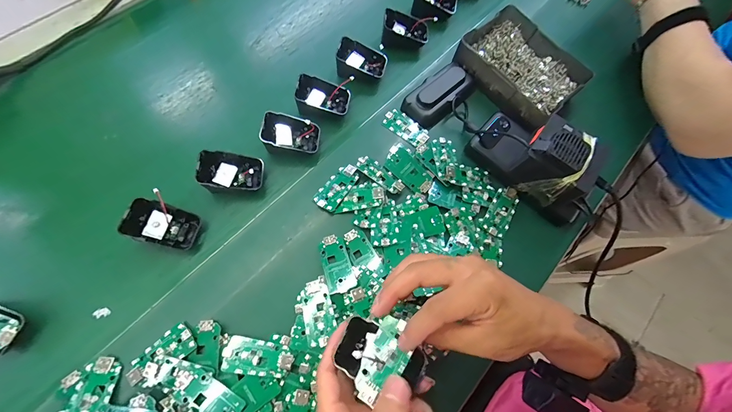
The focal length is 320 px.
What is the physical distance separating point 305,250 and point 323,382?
0.146 metres

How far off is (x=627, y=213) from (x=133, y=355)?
2.594ft

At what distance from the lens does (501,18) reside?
1.570 ft

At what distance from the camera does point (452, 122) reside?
442mm

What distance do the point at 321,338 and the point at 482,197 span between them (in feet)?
0.825

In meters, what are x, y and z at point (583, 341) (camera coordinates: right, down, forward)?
(0.172, 0.108, 0.255)

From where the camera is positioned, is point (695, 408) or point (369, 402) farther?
point (695, 408)

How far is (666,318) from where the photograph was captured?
43.50 inches

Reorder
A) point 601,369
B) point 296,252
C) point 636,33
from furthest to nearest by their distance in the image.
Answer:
point 636,33
point 296,252
point 601,369

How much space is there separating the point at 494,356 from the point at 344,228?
19.9cm

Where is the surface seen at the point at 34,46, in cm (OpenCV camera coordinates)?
(-44.9, -21.6, 43.6)

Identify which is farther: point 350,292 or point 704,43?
point 704,43

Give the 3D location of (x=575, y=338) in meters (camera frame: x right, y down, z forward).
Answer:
(0.166, 0.105, 0.254)

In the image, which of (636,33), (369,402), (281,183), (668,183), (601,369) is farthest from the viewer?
(668,183)

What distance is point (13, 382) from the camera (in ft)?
1.038

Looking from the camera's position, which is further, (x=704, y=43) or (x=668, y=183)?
(x=668, y=183)

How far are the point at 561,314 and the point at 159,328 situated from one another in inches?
14.66

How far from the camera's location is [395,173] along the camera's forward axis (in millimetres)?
401

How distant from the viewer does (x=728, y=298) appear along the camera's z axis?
3.768 ft

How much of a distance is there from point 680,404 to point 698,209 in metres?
0.431

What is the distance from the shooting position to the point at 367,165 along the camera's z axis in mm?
397

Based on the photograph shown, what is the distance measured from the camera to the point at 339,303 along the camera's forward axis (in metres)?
0.343

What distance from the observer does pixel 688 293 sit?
3.663ft
